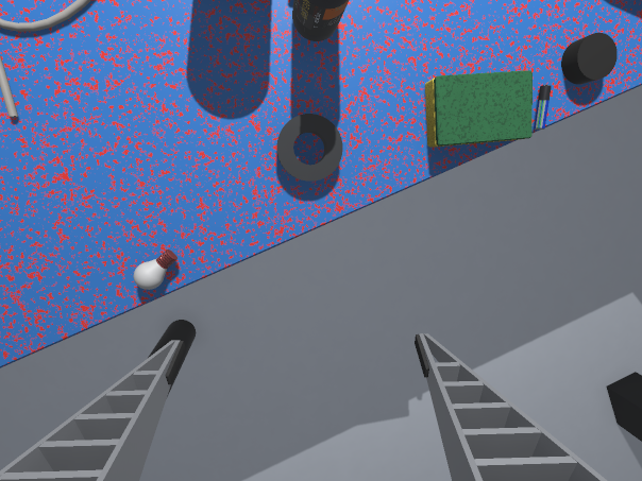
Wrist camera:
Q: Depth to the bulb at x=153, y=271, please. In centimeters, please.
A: 36.4 cm
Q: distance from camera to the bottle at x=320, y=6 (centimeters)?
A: 29.2 cm
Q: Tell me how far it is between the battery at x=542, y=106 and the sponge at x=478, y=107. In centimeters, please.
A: 8.4 cm
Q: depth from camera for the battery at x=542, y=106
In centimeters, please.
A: 39.8 cm
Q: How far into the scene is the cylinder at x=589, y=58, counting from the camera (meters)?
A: 0.382 m
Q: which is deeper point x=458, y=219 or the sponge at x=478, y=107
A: point x=458, y=219
